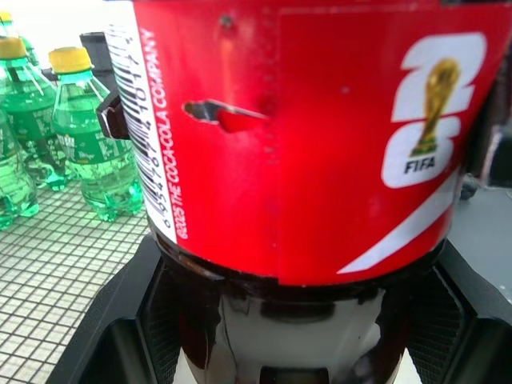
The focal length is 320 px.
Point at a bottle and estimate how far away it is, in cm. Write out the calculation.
Location: (102, 162)
Opposite edges: (55, 50), (124, 211)
Apparent size = √((124 − 55)² + (211 − 50)²) = 175 px
True size ≈ 15.3 cm
Distance from the camera = focal length × true size ÷ apparent size = 320 × 15.3 ÷ 175 = 28.0 cm
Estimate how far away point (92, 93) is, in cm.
26.3
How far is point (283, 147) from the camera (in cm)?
4.6
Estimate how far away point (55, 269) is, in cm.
27.4
